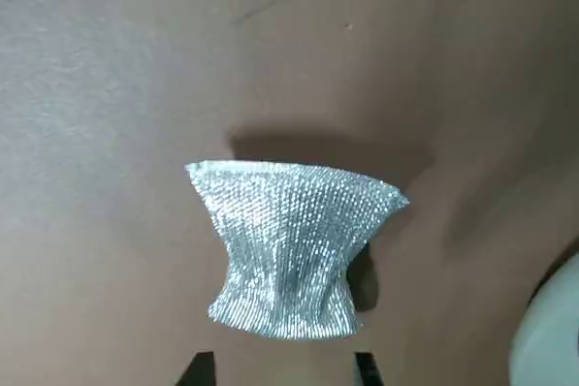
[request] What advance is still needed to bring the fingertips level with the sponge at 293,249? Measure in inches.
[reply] 0.4 in.
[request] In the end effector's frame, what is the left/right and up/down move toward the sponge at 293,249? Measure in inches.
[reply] Right 0.1 in / up 1.9 in.
